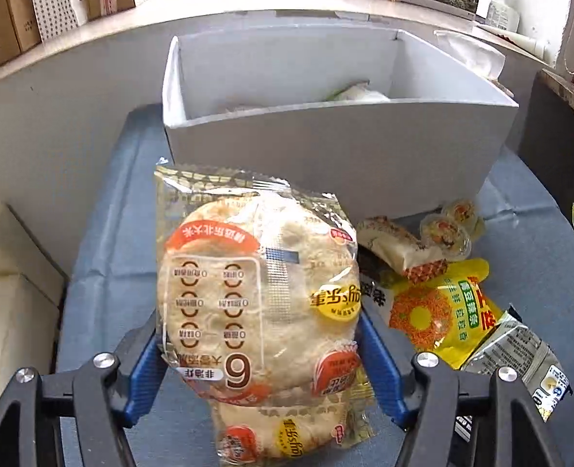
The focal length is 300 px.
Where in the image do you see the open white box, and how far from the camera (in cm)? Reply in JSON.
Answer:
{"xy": [339, 148], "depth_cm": 17.4}

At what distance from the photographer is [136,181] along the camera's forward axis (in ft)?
0.915

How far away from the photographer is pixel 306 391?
88mm

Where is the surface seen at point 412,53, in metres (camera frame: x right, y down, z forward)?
(0.163, -0.225, 0.304)

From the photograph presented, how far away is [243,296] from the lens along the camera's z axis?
0.090m

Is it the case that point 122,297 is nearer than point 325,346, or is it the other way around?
point 325,346

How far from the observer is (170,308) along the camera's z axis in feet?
0.284

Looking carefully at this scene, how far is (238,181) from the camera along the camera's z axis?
110mm

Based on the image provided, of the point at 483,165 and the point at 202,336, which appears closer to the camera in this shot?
the point at 202,336

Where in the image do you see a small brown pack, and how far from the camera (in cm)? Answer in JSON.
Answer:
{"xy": [397, 250], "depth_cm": 17.6}

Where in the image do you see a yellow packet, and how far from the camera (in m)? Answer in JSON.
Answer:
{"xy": [437, 313], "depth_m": 0.183}

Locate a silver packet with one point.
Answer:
(519, 362)

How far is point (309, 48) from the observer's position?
30.0cm

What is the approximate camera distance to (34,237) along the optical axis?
545 mm

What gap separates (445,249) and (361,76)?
25.8 centimetres

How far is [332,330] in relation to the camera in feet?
0.311

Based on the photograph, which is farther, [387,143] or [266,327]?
[387,143]

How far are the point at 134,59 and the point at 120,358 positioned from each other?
416 mm

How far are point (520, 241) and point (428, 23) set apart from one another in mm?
370

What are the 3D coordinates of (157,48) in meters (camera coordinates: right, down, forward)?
(-0.177, -0.257, 0.326)

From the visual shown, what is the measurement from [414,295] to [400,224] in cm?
7.9
